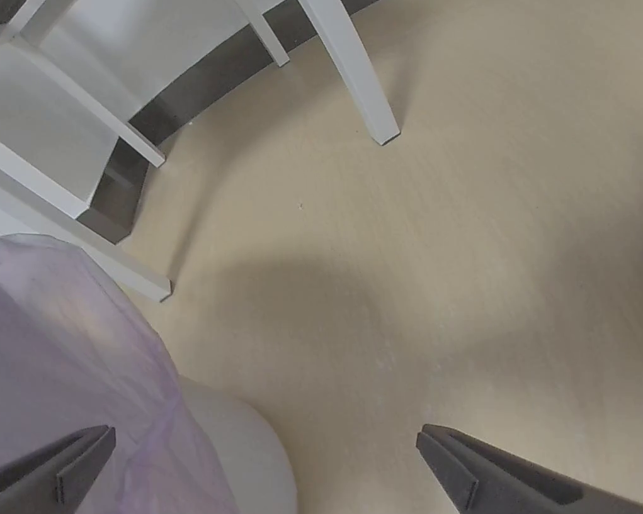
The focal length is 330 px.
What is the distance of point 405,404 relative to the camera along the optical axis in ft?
0.714

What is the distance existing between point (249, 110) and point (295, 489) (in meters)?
0.566

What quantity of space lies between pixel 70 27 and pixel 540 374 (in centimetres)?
85.4

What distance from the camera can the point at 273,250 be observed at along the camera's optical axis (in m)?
0.349

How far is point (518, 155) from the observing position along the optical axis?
273 mm

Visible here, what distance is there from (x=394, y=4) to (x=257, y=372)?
65.7cm

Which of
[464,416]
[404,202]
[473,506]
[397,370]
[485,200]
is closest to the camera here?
[473,506]

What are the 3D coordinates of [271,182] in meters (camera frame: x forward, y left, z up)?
(0.411, 0.063, 0.096)

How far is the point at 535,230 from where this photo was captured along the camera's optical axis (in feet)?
0.776

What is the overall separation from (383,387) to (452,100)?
12.04 inches

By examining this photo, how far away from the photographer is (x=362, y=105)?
1.033ft

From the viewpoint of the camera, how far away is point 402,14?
49.3 centimetres

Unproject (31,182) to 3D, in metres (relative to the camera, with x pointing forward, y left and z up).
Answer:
(0.399, 0.471, 0.132)

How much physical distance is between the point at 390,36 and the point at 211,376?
54.7cm

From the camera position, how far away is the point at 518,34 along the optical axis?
13.64 inches

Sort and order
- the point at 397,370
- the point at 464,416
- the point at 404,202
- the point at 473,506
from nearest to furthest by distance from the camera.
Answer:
the point at 473,506 < the point at 464,416 < the point at 397,370 < the point at 404,202

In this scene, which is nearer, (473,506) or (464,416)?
(473,506)

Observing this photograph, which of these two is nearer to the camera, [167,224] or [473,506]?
[473,506]

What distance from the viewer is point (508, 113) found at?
29.8 cm

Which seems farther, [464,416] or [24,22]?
[24,22]

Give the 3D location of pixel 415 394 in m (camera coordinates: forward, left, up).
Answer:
(0.219, -0.069, -0.095)

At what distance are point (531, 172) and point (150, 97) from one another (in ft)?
2.308

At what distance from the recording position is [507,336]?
0.692ft
